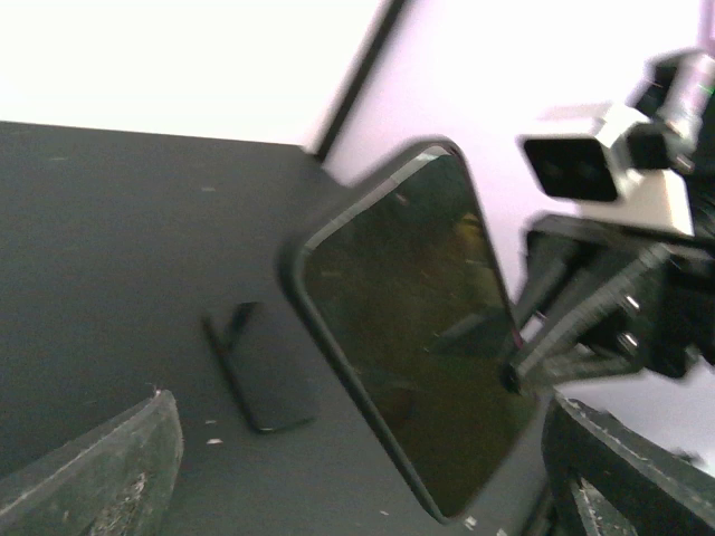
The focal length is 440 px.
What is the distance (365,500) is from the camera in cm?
38.1

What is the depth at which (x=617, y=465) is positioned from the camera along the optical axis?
6.8cm

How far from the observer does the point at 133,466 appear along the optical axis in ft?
0.251

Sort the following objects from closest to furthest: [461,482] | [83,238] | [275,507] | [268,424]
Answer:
[461,482] < [275,507] < [268,424] < [83,238]

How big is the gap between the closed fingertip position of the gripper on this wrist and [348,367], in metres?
0.039

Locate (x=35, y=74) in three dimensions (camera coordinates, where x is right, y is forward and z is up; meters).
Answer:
(-0.383, 0.513, 0.233)

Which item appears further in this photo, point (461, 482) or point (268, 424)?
point (268, 424)

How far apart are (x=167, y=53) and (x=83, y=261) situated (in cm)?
34.1

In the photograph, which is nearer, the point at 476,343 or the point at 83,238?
the point at 476,343

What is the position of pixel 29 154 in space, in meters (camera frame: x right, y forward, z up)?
(-0.373, 0.491, 0.132)

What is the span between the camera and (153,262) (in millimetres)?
464

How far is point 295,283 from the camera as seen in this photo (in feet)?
0.391

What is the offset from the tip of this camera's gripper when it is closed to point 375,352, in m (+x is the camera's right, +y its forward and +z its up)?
(0.005, 0.044, 0.007)

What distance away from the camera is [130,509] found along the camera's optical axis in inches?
3.17

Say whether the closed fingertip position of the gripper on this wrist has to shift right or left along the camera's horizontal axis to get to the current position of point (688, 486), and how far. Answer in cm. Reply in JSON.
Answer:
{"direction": "right", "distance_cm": 4.3}

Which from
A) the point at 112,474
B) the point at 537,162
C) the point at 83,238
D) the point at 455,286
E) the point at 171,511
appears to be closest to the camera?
the point at 112,474

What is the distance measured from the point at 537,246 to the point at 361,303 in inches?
5.39

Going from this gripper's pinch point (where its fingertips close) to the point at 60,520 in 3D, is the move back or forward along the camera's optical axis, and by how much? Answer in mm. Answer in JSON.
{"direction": "back", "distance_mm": 36}

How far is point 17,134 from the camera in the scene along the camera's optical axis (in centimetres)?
50.5

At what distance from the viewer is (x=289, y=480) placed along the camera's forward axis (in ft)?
1.184

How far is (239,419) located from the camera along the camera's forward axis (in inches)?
14.94

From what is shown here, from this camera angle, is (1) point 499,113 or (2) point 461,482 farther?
(1) point 499,113

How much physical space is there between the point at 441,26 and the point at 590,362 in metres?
0.722

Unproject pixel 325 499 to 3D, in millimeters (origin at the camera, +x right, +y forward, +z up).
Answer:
(-28, 364, -191)

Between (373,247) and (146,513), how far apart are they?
84 millimetres

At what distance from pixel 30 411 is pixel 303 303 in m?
0.295

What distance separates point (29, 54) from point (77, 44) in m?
0.052
